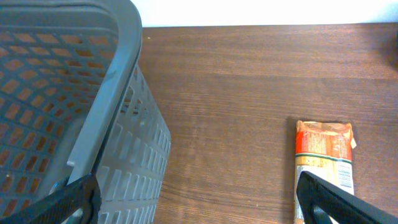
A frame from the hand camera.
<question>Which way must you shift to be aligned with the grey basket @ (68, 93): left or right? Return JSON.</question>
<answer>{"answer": "left"}</answer>
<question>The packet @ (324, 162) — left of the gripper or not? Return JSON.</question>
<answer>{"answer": false}</answer>
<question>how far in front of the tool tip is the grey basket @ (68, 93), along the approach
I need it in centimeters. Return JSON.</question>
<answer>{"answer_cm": 29.3}</answer>
